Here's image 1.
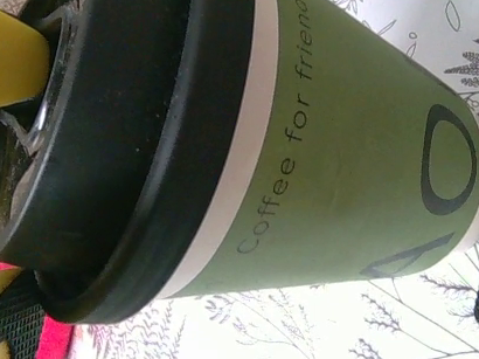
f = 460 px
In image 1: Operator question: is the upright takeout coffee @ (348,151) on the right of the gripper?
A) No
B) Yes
B)
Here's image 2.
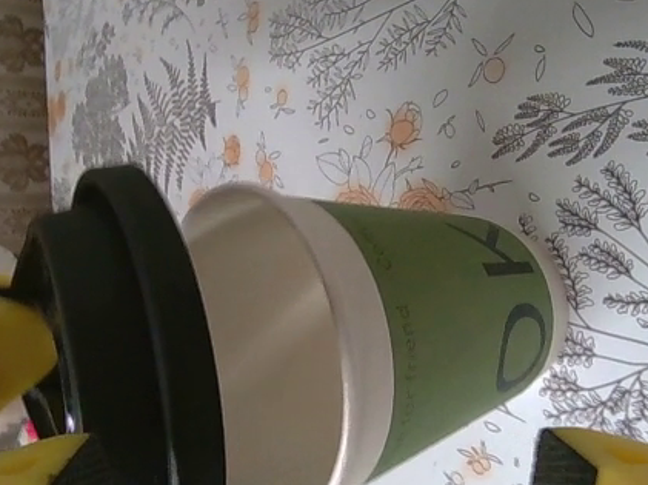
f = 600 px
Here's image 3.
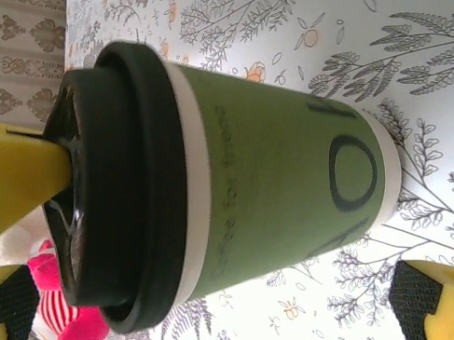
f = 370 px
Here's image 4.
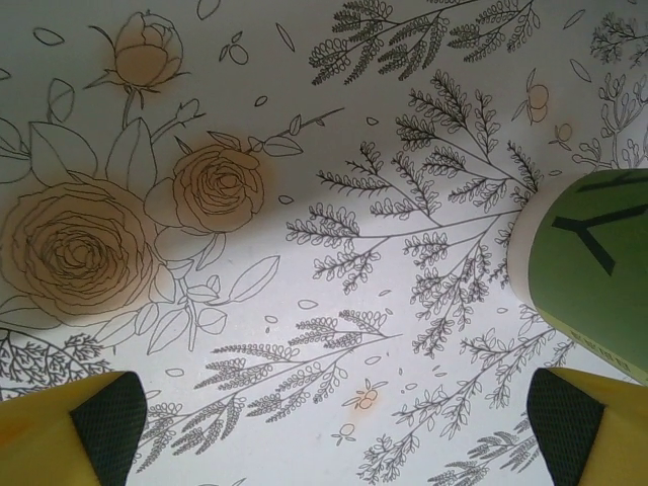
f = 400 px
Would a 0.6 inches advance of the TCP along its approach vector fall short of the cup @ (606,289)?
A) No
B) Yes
B)
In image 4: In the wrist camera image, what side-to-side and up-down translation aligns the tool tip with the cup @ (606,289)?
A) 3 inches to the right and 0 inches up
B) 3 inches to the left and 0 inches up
A)
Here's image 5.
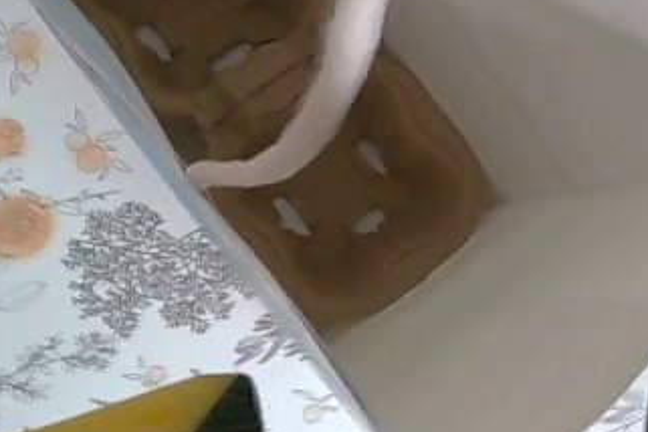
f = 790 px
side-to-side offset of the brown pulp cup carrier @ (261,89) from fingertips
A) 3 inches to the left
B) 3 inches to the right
A)
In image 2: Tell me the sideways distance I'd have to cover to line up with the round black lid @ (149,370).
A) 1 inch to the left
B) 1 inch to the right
A)
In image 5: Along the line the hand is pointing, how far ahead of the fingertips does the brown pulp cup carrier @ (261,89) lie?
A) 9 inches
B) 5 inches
A)
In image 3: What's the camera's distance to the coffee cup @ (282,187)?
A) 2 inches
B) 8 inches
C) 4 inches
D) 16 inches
C)
